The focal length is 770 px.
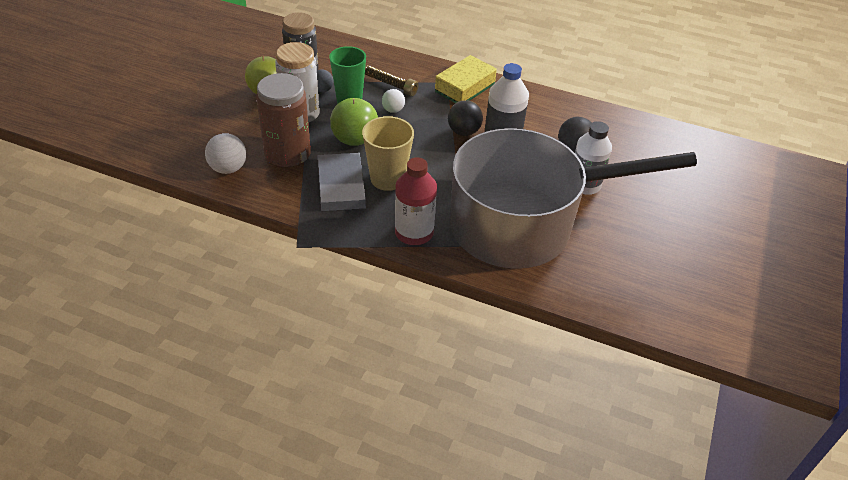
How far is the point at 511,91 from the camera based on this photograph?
1.267m

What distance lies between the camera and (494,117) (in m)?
1.302

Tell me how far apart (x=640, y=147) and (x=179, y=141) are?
822mm

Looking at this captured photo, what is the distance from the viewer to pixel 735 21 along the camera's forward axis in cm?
312.1

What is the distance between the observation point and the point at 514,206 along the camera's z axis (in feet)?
4.137

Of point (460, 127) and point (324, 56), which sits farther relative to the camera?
point (324, 56)

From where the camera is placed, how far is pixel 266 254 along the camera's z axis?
2.135m

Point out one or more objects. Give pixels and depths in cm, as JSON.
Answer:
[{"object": "pot", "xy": [527, 188], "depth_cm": 129.3}, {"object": "jar", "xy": [283, 119], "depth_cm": 123.1}]

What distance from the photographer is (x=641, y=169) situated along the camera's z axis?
115.5cm

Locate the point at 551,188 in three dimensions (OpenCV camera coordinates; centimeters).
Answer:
(21.1, -8.5, 126.7)

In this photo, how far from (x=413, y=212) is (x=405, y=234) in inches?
2.05

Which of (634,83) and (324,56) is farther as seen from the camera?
(634,83)

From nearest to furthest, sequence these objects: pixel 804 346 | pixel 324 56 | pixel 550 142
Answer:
pixel 804 346 < pixel 550 142 < pixel 324 56

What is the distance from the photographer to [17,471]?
166.6cm

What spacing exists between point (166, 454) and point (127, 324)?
40.0cm

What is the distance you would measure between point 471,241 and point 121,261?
1.293m

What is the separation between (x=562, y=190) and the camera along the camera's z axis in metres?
1.244

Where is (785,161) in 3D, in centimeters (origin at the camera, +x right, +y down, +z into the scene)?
(64.9, -14.1, 137.7)
